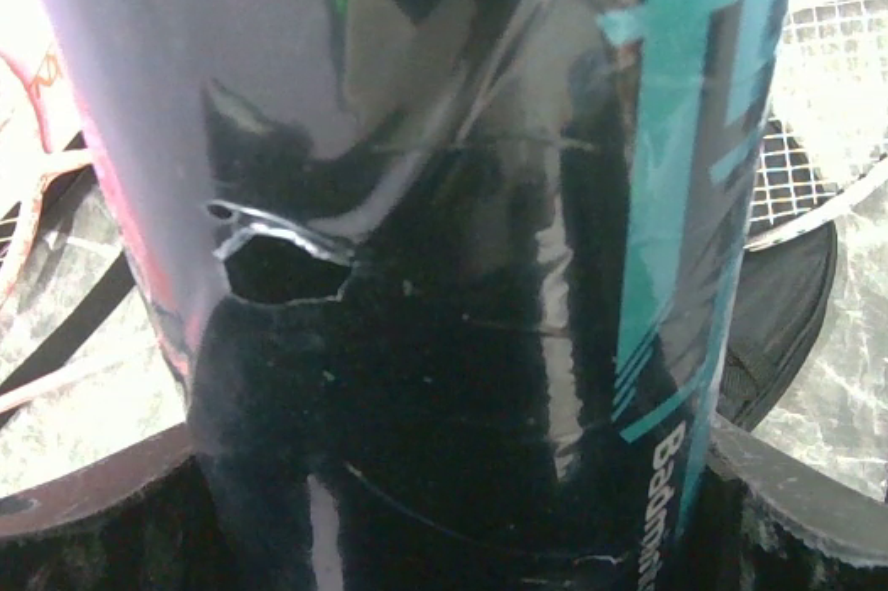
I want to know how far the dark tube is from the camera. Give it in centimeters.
5.2 cm
